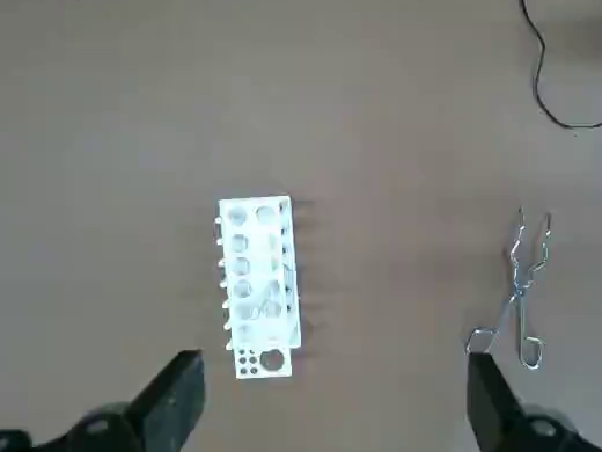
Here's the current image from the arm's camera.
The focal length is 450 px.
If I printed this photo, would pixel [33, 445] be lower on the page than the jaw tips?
Yes.
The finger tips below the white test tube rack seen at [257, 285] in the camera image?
Yes.
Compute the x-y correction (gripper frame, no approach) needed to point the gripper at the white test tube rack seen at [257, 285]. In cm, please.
Left by 12.7cm, down by 8.8cm.
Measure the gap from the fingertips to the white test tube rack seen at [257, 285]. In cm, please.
41.3cm.
